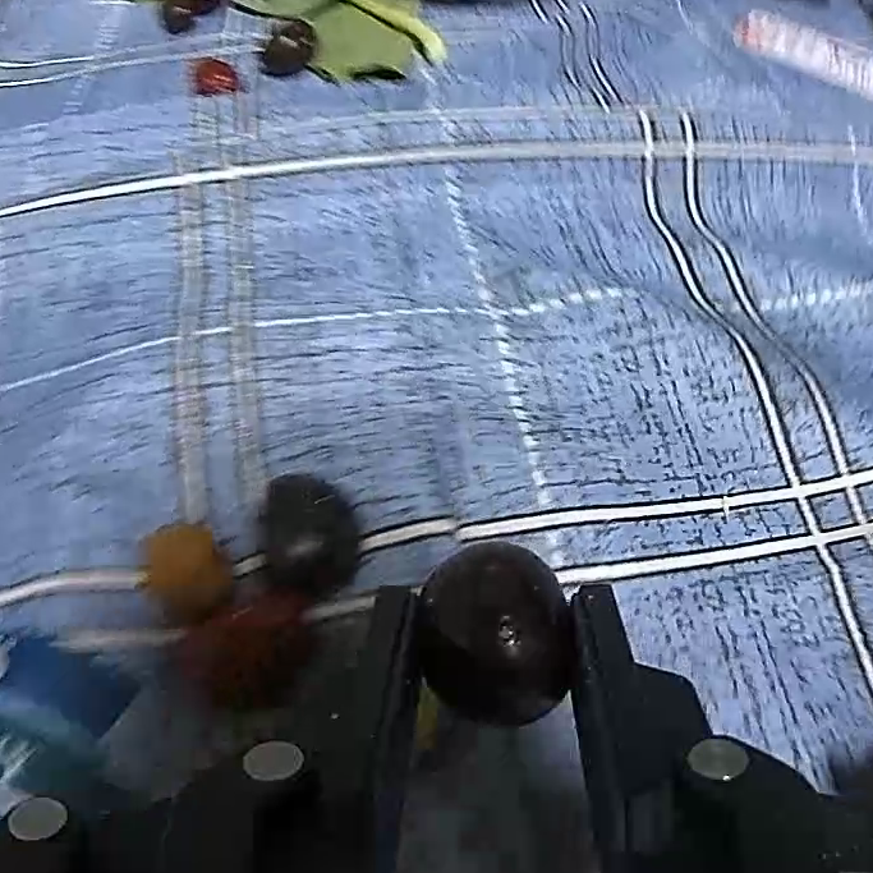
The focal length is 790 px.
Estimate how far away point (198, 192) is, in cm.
24.8
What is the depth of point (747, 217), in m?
0.268
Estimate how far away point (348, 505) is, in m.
0.169
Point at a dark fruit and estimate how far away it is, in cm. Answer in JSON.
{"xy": [495, 641], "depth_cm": 11.4}
